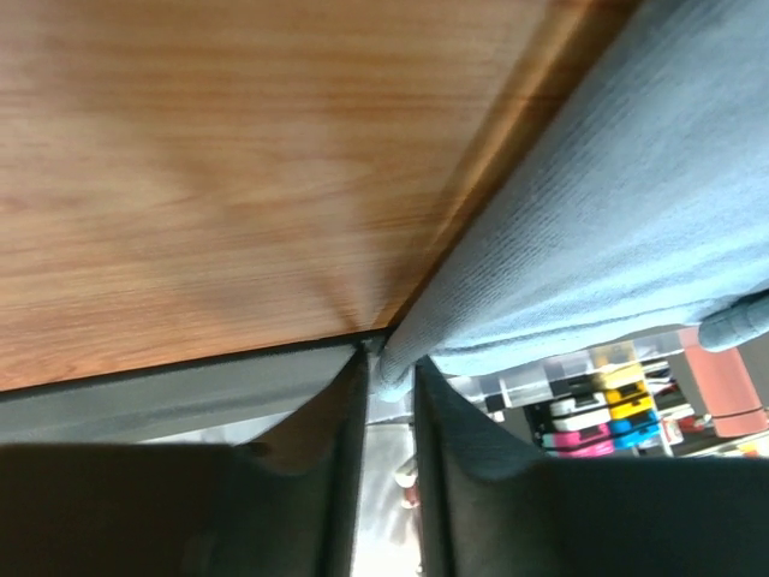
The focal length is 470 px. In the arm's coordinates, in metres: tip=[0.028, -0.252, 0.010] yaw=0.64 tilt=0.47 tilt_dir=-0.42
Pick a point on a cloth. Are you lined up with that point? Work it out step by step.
Cloth: pixel (626, 227)
Going straight down, the gripper lands at: (389, 356)
Error right in the picture ≈ 0.045 m
Error up in the picture ≈ 0.072 m
Picture right, in the arm's axes = (cos(yaw), sin(yaw)) = (cos(0.64), sin(0.64)) = (0.802, 0.597)
Picture up, in the arm's axes = (-sin(yaw), cos(yaw)) = (-0.597, 0.802)
Move = error right * picture right + error up * picture up = 0.045 * (0.802, 0.597) + 0.072 * (-0.597, 0.802) = (-0.007, 0.085) m
Target = tip + move = (0.028, -0.252) + (-0.007, 0.085) = (0.021, -0.167) m
Distance to move = sqrt((-0.007)^2 + 0.085^2) = 0.085 m
Lined up (within 0.02 m)? 0.085 >= 0.02, so no
